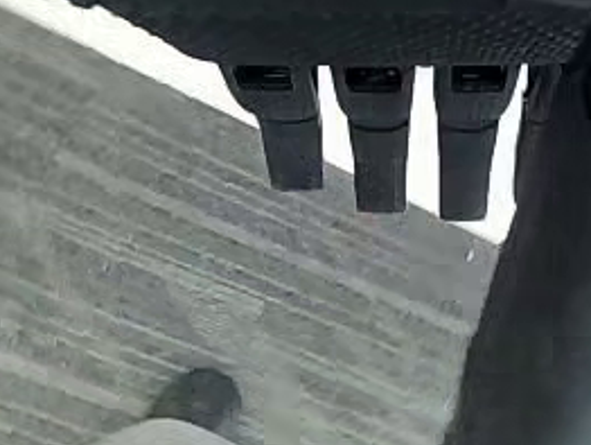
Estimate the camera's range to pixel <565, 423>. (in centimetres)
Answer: 6.1
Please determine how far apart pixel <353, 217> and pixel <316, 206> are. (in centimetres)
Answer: 3.4
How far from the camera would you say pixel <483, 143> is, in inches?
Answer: 5.8
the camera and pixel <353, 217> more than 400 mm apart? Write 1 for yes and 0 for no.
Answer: 1
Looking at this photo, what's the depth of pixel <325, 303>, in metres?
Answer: 0.609
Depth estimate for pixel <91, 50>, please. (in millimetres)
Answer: 624
